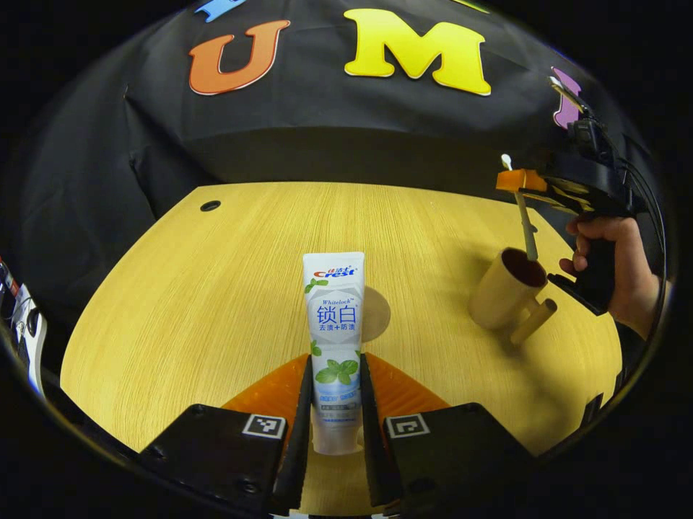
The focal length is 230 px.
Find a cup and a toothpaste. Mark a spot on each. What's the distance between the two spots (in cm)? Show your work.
Cup: pixel (504, 291), depth ≈ 20.8 cm
Toothpaste: pixel (334, 325), depth ≈ 12.1 cm
Gap across the image ≈ 18.5 cm
Depth gap = 20.8 - 12.1 = 8.7 cm
Distance = √(gap across the image² + depth gap²) = √(18.5² + 8.7²) = 20.4 cm
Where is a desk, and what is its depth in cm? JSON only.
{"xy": [198, 310], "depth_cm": 26.4}
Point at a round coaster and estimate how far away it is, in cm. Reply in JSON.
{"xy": [377, 314], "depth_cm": 27.2}
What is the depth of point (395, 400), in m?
0.088
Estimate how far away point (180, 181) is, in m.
0.525
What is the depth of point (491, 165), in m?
0.451
